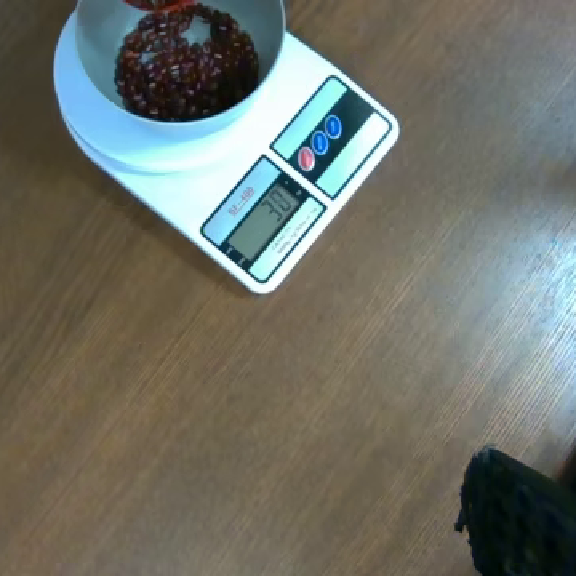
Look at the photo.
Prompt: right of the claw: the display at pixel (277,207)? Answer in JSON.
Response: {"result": true}

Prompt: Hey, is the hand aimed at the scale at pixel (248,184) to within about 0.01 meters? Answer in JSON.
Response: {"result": false}

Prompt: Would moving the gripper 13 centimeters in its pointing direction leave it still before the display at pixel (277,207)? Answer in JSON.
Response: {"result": true}

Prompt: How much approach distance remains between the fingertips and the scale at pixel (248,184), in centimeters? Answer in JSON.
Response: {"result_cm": 26.7}

